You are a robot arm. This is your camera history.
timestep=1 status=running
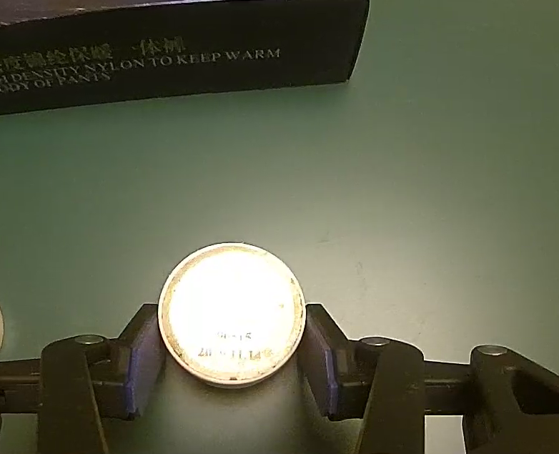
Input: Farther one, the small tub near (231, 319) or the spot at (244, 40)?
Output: the spot at (244, 40)
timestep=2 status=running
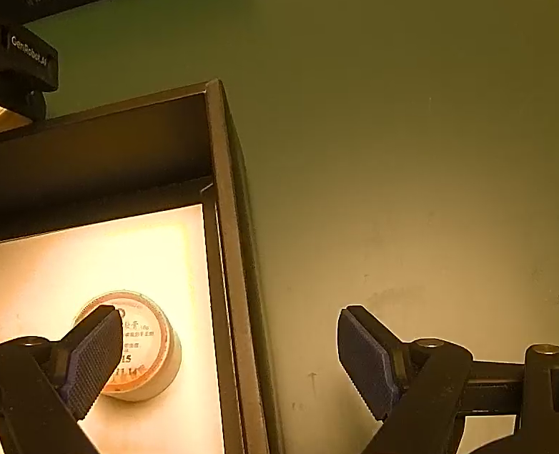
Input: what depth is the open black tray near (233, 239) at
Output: 0.169m
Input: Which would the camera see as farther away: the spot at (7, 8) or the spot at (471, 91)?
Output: the spot at (7, 8)
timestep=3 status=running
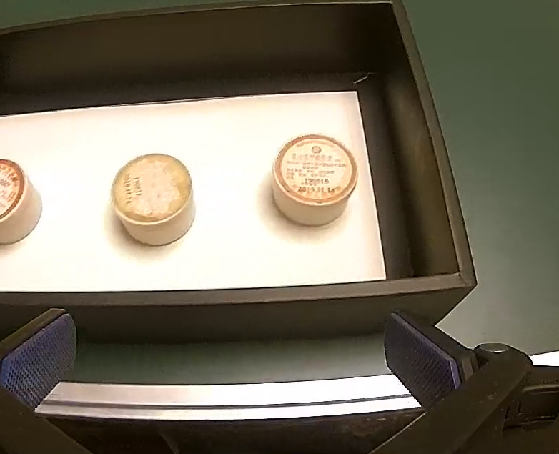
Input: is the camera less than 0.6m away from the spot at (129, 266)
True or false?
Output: true
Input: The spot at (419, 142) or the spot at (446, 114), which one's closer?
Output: the spot at (419, 142)
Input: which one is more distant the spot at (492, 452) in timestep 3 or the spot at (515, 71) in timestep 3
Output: the spot at (515, 71) in timestep 3
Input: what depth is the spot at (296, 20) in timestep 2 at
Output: 0.295m
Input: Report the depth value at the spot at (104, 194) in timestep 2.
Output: 0.245m
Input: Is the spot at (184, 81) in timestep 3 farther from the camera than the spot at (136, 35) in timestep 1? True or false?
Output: true
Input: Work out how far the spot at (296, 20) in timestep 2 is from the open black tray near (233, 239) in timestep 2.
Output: 0.179m
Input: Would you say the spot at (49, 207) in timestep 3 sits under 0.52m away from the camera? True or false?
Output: true
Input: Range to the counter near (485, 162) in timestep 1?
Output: 0.205m
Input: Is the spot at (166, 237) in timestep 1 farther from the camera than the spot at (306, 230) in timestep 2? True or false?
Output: false
